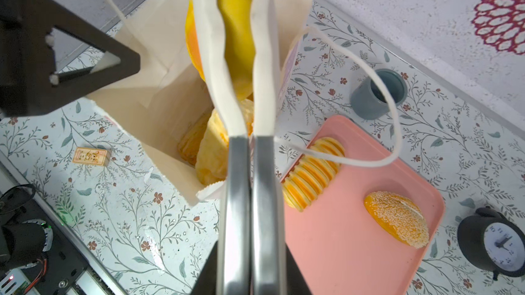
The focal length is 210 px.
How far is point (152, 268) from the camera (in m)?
0.36
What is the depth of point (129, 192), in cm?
39.0
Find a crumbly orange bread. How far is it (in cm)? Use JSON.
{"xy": [396, 213], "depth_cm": 34.4}
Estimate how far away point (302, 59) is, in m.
0.48
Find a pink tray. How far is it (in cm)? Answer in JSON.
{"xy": [356, 266], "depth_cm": 36.4}
